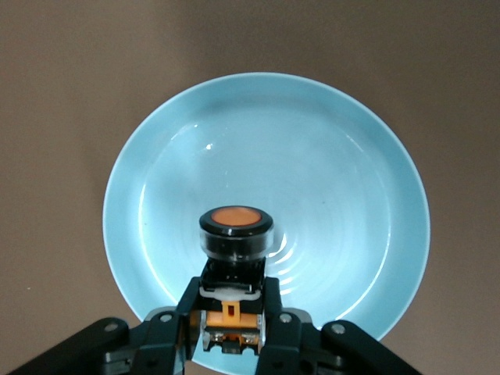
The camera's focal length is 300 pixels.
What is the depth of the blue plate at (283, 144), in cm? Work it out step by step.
Real size ≈ 17.8 cm
Edge pixels: (107, 187), (428, 214)
Size in the image = √((428 − 107)² + (214 − 187)²) = 322 px
Depth = focal length × real size / size in the image = 300 × 17.8 / 322 = 16.6 cm
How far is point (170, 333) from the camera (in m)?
0.106
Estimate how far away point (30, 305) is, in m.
0.224
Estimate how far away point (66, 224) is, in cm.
20.5
